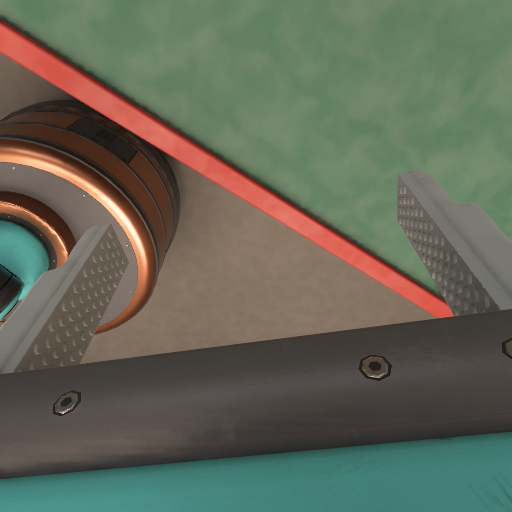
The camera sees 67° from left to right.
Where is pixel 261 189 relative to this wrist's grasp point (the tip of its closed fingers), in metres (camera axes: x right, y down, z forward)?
(0.008, -0.073, 0.352)

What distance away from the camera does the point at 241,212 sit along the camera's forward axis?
4.536 ft

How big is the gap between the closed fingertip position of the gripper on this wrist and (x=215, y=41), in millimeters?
347

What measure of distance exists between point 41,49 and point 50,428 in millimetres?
476

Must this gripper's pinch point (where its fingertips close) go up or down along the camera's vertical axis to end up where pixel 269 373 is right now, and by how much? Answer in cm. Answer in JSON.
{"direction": "down", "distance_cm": 3.2}

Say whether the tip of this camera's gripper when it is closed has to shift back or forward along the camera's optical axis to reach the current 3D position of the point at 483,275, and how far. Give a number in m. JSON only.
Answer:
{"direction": "back", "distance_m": 0.063}

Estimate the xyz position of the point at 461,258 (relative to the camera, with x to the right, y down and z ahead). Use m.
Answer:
(0.051, 0.001, 0.095)

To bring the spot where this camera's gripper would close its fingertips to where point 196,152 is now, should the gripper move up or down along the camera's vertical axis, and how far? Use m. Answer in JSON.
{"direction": "up", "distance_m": 0.114}

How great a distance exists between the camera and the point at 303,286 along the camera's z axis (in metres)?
1.573

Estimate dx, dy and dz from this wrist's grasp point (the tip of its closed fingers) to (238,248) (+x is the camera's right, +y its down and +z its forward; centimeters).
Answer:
(-6.6, -1.5, 131.9)

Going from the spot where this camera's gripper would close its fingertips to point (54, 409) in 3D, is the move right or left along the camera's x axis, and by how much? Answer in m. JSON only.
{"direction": "left", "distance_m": 0.032}

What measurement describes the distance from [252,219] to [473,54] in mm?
1012

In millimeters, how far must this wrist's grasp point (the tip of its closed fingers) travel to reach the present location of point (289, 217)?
379

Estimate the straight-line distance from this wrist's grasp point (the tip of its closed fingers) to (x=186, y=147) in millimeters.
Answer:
352

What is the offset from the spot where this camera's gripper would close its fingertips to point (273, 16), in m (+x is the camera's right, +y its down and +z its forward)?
(0.020, -0.238, 0.252)

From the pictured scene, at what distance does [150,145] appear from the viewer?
3.712ft

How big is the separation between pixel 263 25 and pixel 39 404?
1.441 feet

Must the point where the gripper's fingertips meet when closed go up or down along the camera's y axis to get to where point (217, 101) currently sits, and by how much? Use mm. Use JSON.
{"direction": "up", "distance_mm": 168}

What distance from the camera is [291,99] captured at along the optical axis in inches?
17.75

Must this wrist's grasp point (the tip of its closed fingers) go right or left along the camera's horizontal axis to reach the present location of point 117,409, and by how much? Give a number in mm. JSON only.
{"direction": "left", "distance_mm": 21}
